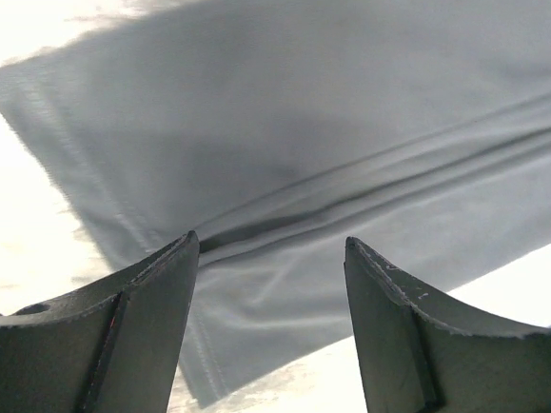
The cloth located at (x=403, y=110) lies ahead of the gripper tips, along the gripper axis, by eighty-two millimetres.
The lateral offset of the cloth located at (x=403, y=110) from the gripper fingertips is sixty-eight millimetres right.
